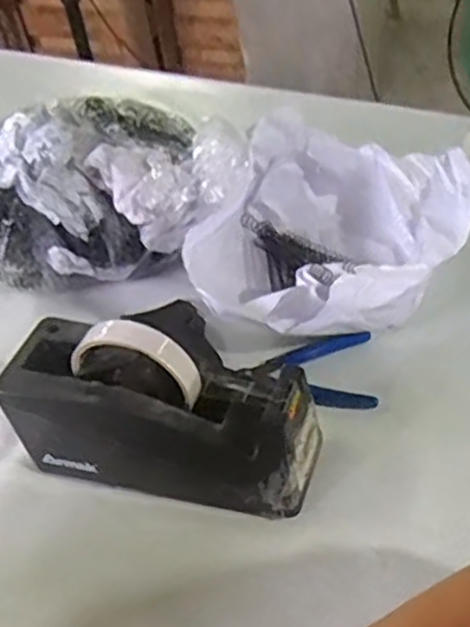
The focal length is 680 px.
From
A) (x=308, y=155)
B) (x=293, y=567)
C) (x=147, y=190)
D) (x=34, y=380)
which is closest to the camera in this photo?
(x=293, y=567)

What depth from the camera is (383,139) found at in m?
0.91

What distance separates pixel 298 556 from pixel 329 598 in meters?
0.04

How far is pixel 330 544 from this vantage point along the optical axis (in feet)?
1.44

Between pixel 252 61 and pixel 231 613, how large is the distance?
4.437ft

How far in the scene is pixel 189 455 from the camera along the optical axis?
453 mm

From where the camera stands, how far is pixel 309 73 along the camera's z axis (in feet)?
4.95

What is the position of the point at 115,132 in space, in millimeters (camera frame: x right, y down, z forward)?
(-93, -143, 638)

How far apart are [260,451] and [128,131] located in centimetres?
32.9

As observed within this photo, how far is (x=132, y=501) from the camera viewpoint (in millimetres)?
493

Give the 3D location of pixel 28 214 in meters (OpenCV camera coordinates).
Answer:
(-0.160, -0.072, 0.613)

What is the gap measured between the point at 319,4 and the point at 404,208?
865mm

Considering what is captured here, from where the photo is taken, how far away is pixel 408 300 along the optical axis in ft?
1.93

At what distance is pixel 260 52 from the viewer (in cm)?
154.7

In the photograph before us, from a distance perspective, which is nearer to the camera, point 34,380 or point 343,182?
point 34,380

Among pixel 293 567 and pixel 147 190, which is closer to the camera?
pixel 293 567

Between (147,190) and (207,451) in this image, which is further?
(147,190)

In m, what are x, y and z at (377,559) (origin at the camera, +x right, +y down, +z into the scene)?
(0.093, 0.162, 0.425)

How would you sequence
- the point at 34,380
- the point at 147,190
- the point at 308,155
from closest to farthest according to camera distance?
the point at 34,380, the point at 147,190, the point at 308,155

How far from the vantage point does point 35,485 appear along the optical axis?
516 mm

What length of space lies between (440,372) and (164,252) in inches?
10.59

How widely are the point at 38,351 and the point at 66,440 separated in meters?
0.06

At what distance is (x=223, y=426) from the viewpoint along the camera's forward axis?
1.463 ft
